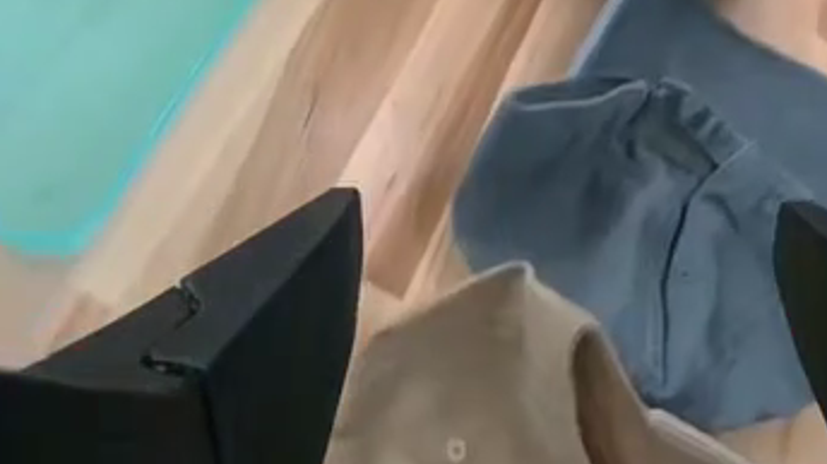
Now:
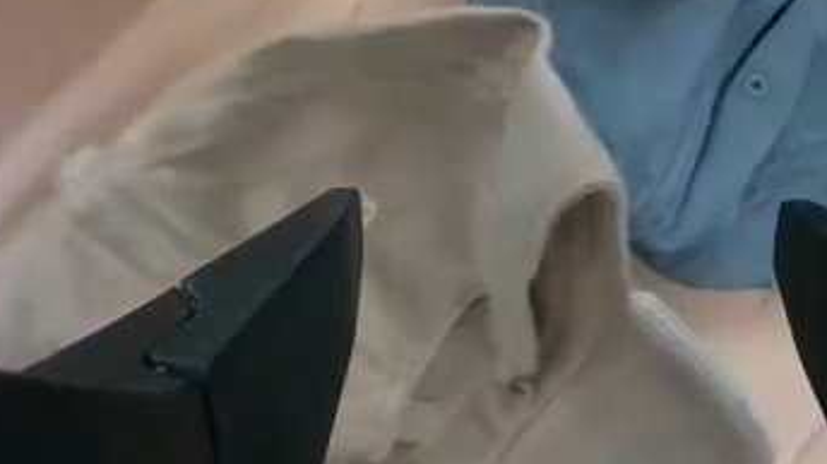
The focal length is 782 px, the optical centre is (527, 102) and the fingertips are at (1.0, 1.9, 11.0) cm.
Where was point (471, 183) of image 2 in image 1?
[520, 399]
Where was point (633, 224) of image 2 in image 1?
[637, 384]
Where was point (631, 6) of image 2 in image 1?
[579, 251]
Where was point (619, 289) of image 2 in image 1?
[635, 411]
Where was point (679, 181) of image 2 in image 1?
[655, 346]
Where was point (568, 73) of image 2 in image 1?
[549, 284]
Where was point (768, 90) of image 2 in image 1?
[693, 274]
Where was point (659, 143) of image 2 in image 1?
[631, 323]
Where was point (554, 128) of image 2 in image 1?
[550, 311]
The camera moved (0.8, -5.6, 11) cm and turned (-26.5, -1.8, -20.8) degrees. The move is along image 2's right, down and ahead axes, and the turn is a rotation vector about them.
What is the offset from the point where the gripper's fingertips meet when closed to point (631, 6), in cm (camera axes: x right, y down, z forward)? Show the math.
Same point in image 1: (579, 251)
Lens distortion: small
Without the rotation = (579, 251) rotated by (26.5, 1.8, 20.8) degrees = (614, -96)
Parallax in y = -96 - 6 = -102 px
Pixels from centre = -96 - 102 = -198 px
Depth = (focal length · move down - pixels from centre · move ahead) / parallax = (782 · (-5.6) - (-198) · 11) / (-102) = (-4379.2 - (-2178)) / (-102) = -2201.2 / (-102) = 21.6 cm
Right of the camera = (x - centre x) · depth / focal length = (631 - 527) · 21.6 / 782 = 2.9 cm
Down from the camera = (y - centre y) · depth / focal length = (6 - 102) · 21.6 / 782 = -2.7 cm
Offset = (right, down, depth) - fingertips = (2.9, -2.7, 21.6) - (1.0, 1.9, 11.0) = (1.9, -4.6, 10.6) cm
Between the fingers? no
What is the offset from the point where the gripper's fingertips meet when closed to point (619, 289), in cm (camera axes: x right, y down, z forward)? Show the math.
Same point in image 1: (635, 411)
Lens distortion: small
Without the rotation = (635, 411) rotated by (26.5, 1.8, 20.8) degrees = (605, 63)
Parallax in y = 63 - 289 = -226 px
Pixels from centre = 63 - 102 = -39 px
Depth = (focal length · move down - pixels from centre · move ahead) / parallax = (782 · (-5.6) - (-39) · 11) / (-226) = (-4379.2 - (-429)) / (-226) = -3950.2 / (-226) = 17.5 cm
Right of the camera = (x - centre x) · depth / focal length = (619 - 527) · 17.5 / 782 = 2.1 cm
Down from the camera = (y - centre y) · depth / focal length = (289 - 102) · 17.5 / 782 = 4.2 cm
Offset = (right, down, depth) - fingertips = (2.1, 4.2, 17.5) - (1.0, 1.9, 11.0) = (1.1, 2.3, 6.5) cm
Between the fingers? no
